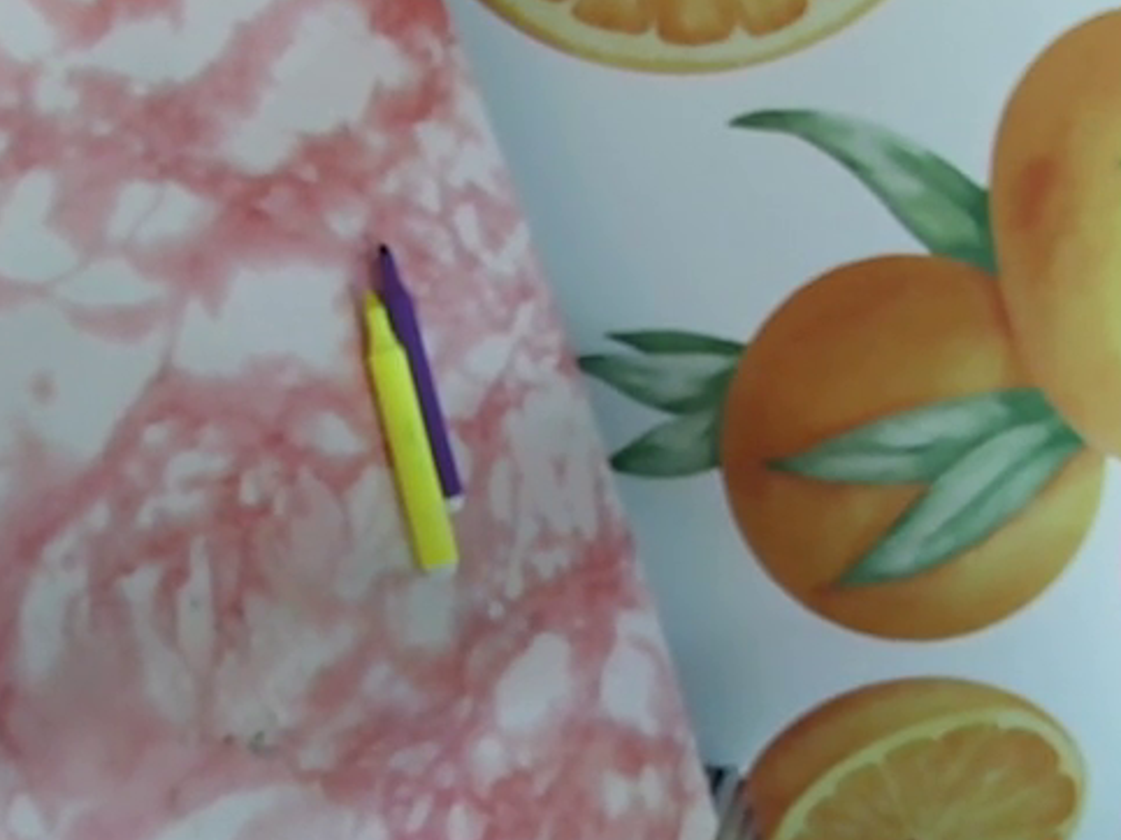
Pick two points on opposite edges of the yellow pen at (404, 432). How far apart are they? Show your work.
Actual size ≈ 12.0 cm
Edges: (368, 295), (441, 569)
Size in the image = √((441 − 368)² + (569 − 295)²) = 284 px
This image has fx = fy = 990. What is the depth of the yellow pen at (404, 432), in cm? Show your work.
Distance from the camera = focal length × actual size / size in the image = 990 × 12.0 / 284 = 41.8 cm
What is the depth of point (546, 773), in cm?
48.1
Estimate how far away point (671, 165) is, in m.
0.595
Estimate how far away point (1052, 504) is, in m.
0.567
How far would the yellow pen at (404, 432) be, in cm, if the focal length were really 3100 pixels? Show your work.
Distance from the camera = focal length × actual size / size in the image = 3100 × 12.0 / 284 = 131.0 cm
